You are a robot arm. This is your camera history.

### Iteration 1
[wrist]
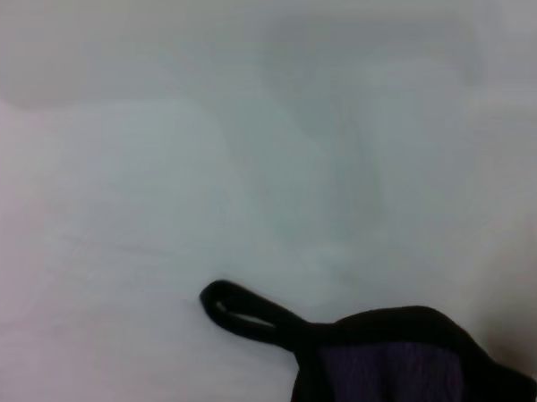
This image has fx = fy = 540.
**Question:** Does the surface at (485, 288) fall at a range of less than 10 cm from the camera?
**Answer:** Nope.

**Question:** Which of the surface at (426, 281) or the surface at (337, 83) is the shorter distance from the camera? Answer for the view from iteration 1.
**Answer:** surface at (426, 281)


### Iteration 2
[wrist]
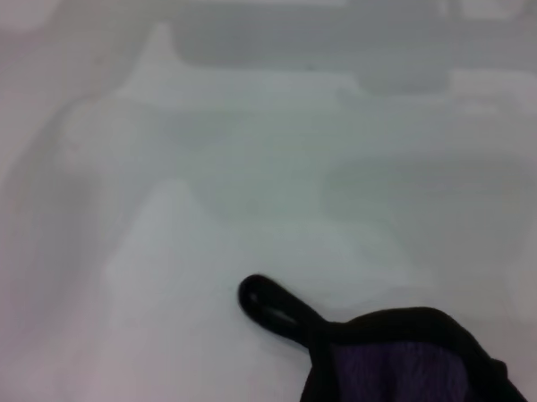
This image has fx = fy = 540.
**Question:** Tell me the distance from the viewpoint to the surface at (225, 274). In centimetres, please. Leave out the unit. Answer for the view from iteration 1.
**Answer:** 21.8

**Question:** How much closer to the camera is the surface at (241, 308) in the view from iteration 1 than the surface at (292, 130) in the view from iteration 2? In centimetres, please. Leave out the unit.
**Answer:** 7.3

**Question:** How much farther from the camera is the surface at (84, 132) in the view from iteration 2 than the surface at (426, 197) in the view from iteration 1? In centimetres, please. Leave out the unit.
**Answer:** 3.8

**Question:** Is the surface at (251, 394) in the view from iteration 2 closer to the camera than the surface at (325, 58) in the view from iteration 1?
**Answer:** Yep.

